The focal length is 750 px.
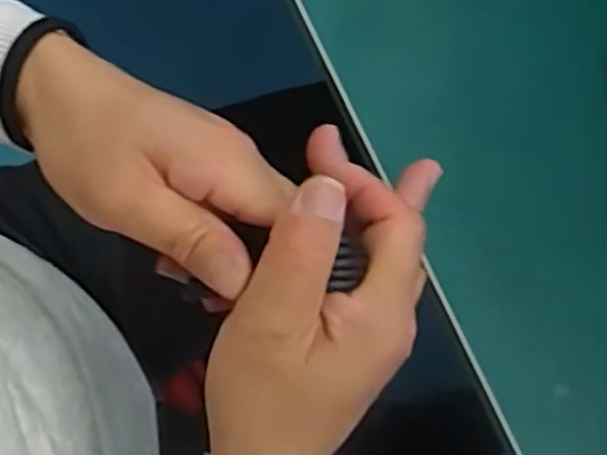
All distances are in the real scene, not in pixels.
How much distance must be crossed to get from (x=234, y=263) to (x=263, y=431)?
0.056 metres

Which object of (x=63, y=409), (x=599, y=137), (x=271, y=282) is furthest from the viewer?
(x=599, y=137)

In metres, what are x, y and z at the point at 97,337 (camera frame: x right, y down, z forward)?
(-0.112, 0.059, 0.408)

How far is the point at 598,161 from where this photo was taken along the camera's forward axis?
0.365 m

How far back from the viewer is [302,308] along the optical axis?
0.796ft

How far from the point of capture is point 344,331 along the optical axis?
252 mm

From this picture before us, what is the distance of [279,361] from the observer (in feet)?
0.801

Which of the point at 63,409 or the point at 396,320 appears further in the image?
the point at 63,409

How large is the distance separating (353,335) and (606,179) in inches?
7.05

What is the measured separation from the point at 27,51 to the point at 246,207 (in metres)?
0.099

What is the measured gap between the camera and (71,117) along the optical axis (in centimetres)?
25.9

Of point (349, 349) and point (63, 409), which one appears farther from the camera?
point (63, 409)

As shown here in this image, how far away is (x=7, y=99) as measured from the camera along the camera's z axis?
0.916 ft

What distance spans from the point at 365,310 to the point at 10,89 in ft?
0.504

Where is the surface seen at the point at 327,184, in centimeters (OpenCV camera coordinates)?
(0.8, -1.4, 25.0)

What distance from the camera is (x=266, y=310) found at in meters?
0.243

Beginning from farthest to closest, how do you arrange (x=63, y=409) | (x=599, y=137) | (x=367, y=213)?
(x=599, y=137)
(x=63, y=409)
(x=367, y=213)

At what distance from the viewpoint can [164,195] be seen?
0.852 feet

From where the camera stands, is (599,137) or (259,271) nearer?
(259,271)

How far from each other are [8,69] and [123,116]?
54mm

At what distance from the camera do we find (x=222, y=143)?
0.869ft

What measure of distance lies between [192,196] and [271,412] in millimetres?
79

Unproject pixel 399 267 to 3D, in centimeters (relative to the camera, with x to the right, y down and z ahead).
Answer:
(3.3, 1.4, 26.0)
